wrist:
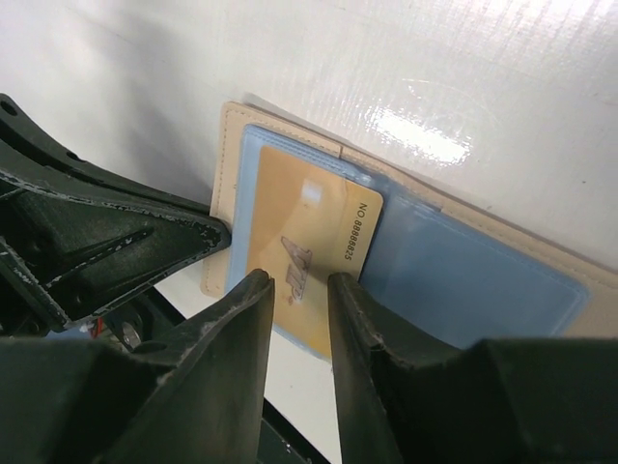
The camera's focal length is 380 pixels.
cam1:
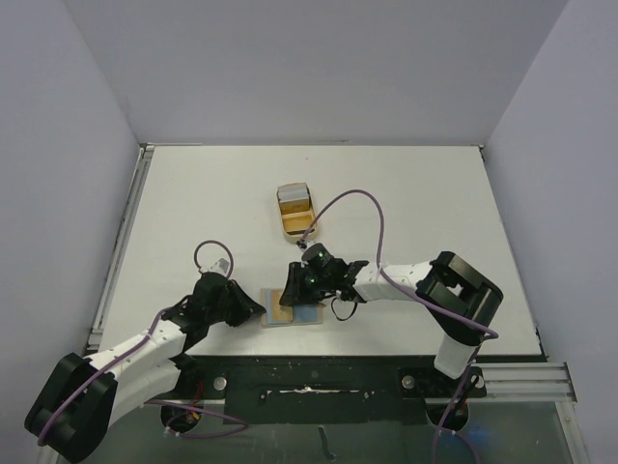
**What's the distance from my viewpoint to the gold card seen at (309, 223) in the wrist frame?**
15.4 cm

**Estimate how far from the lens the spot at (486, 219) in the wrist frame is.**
11.9 cm

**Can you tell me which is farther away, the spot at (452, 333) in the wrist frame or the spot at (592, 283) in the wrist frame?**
the spot at (452, 333) in the wrist frame

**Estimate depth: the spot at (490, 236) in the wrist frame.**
12.1 cm

